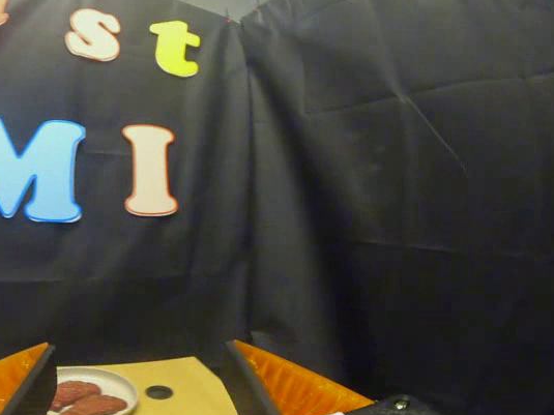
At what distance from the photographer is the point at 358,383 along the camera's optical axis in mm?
825

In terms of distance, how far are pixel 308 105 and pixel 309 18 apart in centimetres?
35.9

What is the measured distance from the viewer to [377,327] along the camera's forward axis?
810mm

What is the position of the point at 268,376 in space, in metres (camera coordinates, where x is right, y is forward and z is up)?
(0.003, 0.120, -0.075)

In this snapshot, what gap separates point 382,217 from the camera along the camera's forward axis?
812 mm

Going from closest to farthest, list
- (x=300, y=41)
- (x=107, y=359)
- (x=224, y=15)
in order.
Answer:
(x=107, y=359), (x=300, y=41), (x=224, y=15)

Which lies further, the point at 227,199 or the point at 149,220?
the point at 227,199

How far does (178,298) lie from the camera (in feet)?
3.06

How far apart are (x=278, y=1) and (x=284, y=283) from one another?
1.11m

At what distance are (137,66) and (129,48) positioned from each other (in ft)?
0.27

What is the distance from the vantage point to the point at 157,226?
90.7 centimetres

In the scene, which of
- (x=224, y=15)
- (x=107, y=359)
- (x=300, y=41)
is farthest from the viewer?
(x=224, y=15)

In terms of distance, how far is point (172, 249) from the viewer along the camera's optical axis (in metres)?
0.93

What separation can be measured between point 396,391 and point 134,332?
76.6 centimetres

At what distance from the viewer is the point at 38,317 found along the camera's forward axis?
644mm

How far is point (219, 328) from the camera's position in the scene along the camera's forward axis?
0.99 m

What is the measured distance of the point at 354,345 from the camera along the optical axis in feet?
2.81

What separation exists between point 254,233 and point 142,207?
0.36m

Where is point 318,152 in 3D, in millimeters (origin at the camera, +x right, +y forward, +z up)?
(123, 942, 171)

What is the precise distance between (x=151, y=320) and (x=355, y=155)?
75.7 cm

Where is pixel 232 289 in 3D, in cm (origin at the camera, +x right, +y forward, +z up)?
(-12.9, 102.8, -29.1)

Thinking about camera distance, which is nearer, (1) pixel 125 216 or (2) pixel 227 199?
(1) pixel 125 216

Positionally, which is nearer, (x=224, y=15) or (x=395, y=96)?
(x=395, y=96)
